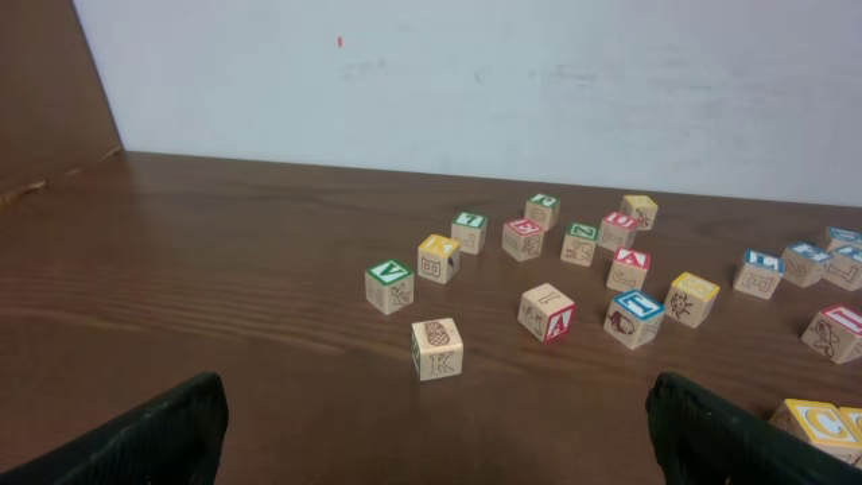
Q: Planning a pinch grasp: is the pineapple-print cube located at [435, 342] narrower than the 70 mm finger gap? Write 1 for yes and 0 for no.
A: 1
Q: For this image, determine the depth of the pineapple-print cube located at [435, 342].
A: Approximately 295 mm
